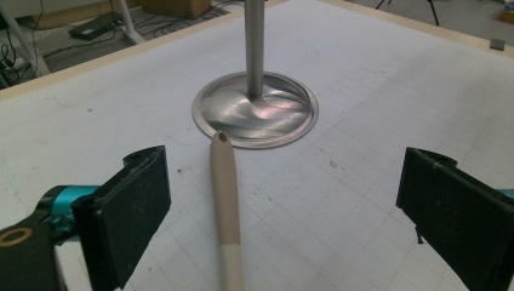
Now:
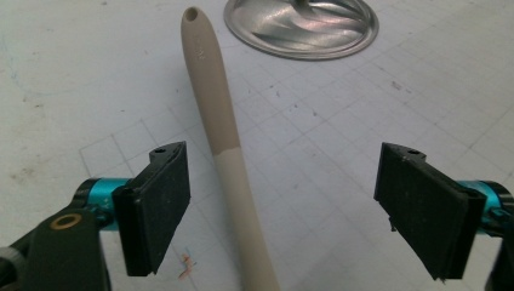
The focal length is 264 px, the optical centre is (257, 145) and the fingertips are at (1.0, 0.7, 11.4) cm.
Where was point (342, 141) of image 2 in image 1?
[292, 221]
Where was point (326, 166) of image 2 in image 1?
[280, 246]
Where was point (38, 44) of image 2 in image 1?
[35, 158]
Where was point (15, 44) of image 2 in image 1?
[15, 161]
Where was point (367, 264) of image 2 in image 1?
out of view
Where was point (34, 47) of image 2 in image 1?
[32, 162]
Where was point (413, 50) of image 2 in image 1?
[346, 128]
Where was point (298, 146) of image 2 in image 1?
[258, 231]
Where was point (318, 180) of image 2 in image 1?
[274, 259]
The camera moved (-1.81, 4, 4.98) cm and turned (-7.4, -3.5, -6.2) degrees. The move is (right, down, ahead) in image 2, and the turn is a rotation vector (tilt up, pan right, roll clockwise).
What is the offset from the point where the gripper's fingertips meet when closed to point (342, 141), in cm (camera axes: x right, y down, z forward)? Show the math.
Match in image 1: (292, 221)
Lens distortion: small
Corrected for the turn = (292, 221) rotated by (7.4, 3.5, 6.2) degrees = (301, 190)
Disparity in y = 190 - 141 = 49 px
Pixels from centre = 190 - 145 = 45 px
Depth = (focal length * move down - pixels from centre * move ahead) / disparity = (264 * 4 - 45 * 4.98) / 49 = (1056 - 224.1) / 49 = 831.9 / 49 = 17.0 cm
Right of the camera = (x - centre x) * depth / focal length = (342 - 257) * 17.0 / 264 = 5.5 cm
Down from the camera = (y - centre y) * depth / focal length = (141 - 145) * 17.0 / 264 = -0.3 cm
From the fingertips = (right, down, depth) - fingertips = (5.5, -0.3, 17.0) - (1.0, 0.7, 11.4) = (4.5, -1.0, 5.6) cm
Would closing now pinch that exact spot? no
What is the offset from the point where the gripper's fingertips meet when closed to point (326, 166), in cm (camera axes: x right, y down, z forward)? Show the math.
Match in image 1: (280, 246)
Lens distortion: small
Corrected for the turn = (280, 246) rotated by (7.4, 3.5, 6.2) degrees = (286, 212)
Disparity in y = 212 - 166 = 46 px
Pixels from centre = 212 - 145 = 67 px
Depth = (focal length * move down - pixels from centre * move ahead) / disparity = (264 * 4 - 67 * 4.98) / 46 = (1056 - 333.66) / 46 = 722.34 / 46 = 15.7 cm
Right of the camera = (x - centre x) * depth / focal length = (326 - 257) * 15.7 / 264 = 4.1 cm
Down from the camera = (y - centre y) * depth / focal length = (166 - 145) * 15.7 / 264 = 1.2 cm
From the fingertips = (right, down, depth) - fingertips = (4.1, 1.2, 15.7) - (1.0, 0.7, 11.4) = (3.1, 0.5, 4.3) cm
Would closing now pinch that exact spot? no
